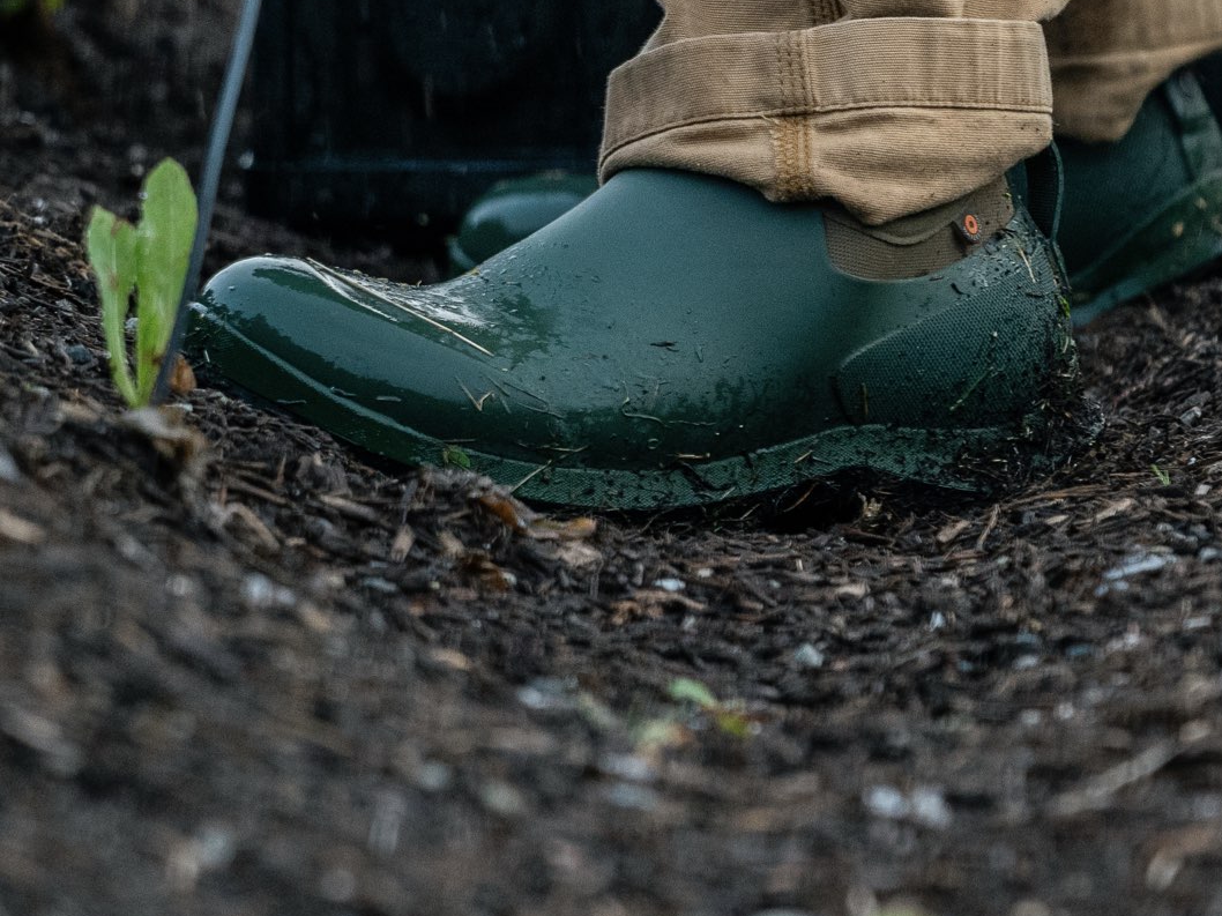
**Question:** Is the green rubber boot at pixel [679, 350] small enough across to fit a 20 centimetres opening?
**Answer:** Yes

**Question:** How far does the camera sit from the rolled pant cuff at pixel [837, 112]? Roughly is fine. Spell it out.
**Answer:** Ninety-three centimetres

**Question:** Give an estimate of the overall length of the boot sole at pixel [724, 475]. Roughly is fine. Spell it out.
**Answer:** Twenty-nine centimetres

**Question:** Let me know the length of the green rubber boot at pixel [679, 350]. Roughly is fine. Spell it out.
**Answer:** Twenty-nine centimetres

**Question:** Sanity check: how long is the rolled pant cuff at pixel [837, 112] really? Roughly is fine. Spell it out.
**Answer:** Fourteen centimetres

